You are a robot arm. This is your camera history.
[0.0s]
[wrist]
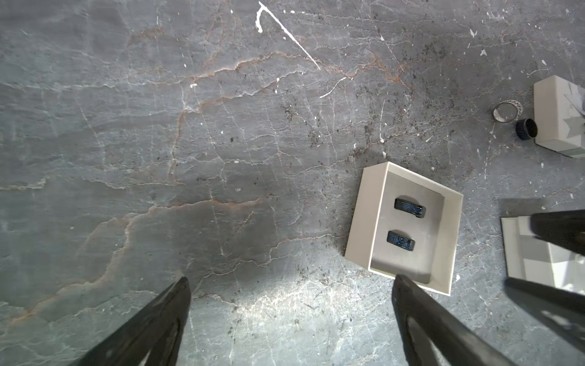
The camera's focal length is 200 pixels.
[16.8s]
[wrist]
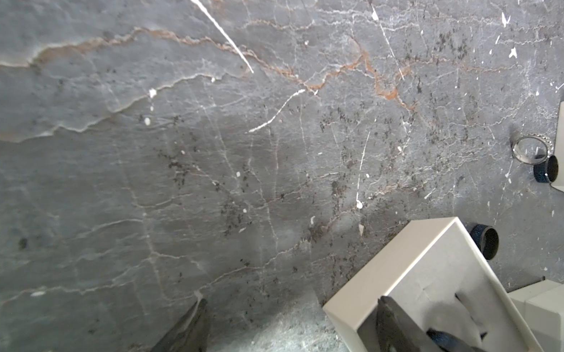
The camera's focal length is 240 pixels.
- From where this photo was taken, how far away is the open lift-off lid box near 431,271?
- 10 centimetres.
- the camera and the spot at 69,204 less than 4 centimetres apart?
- No.
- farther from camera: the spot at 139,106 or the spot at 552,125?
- The spot at 552,125.
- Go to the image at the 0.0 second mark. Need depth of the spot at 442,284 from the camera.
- 18 centimetres.
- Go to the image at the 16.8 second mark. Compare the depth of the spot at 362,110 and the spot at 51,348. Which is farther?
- The spot at 362,110.
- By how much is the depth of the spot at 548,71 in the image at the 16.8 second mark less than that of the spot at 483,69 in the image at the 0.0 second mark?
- 3 centimetres.
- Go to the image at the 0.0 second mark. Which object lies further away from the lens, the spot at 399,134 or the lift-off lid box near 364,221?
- The spot at 399,134.
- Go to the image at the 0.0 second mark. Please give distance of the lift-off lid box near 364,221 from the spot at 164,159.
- 15 centimetres.
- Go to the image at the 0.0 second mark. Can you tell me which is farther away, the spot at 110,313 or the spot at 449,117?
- The spot at 449,117.
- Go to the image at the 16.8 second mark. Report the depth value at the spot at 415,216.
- 14 centimetres.
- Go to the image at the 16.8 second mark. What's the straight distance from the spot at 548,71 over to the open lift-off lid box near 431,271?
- 23 centimetres.
